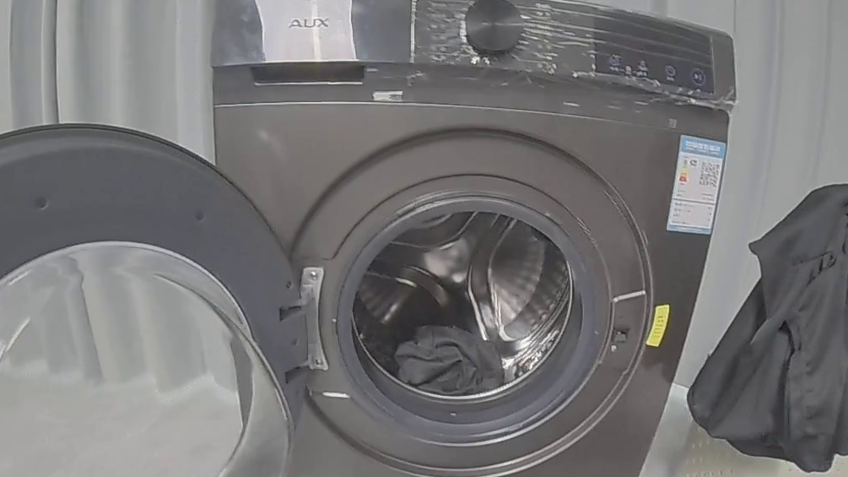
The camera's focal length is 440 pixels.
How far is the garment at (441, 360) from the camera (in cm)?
71.1
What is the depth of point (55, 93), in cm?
87.5
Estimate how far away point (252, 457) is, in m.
0.393
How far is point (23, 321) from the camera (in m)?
0.237
